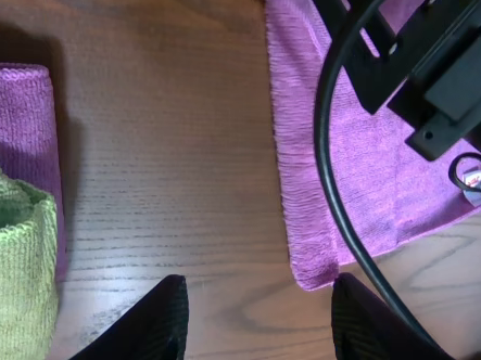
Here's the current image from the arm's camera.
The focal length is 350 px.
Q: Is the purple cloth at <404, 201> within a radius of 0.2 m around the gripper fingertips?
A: nope
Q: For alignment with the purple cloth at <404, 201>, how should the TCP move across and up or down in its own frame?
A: 0.139 m to the right and 0.099 m down
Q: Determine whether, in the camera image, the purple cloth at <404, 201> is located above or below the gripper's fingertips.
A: above
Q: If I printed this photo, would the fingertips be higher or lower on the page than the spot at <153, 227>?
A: lower
